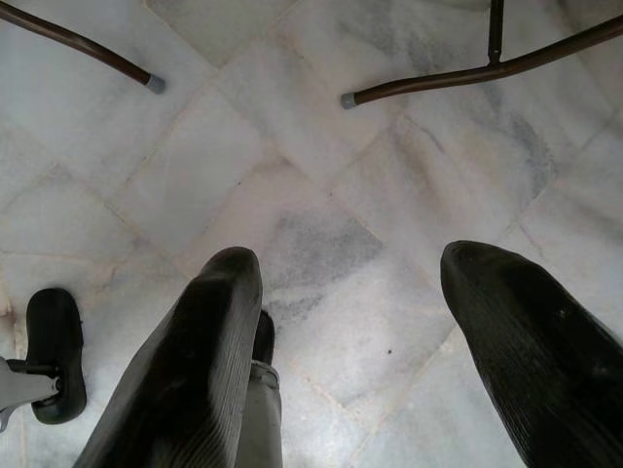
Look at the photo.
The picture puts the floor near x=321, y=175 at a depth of 67 centimeters.
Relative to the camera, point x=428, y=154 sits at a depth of 69 centimeters.
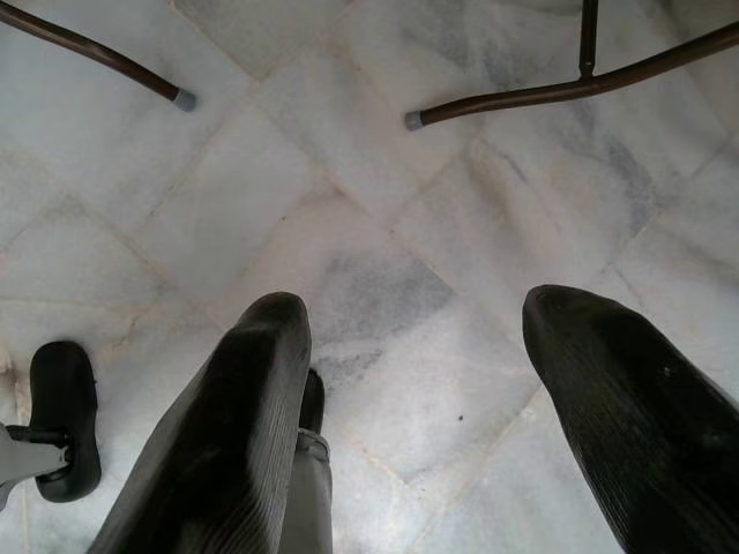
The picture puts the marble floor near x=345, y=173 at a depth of 67 centimeters.
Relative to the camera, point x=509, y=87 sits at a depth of 71 centimeters.
